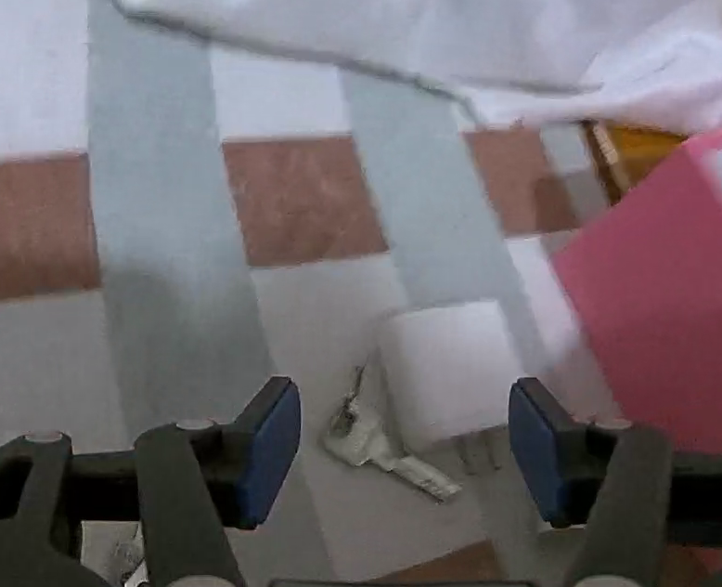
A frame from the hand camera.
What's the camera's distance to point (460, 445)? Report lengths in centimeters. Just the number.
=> 29.1
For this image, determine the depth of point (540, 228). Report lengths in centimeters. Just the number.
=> 36.1
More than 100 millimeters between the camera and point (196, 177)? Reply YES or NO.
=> YES
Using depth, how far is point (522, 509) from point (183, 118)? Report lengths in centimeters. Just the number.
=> 23.4
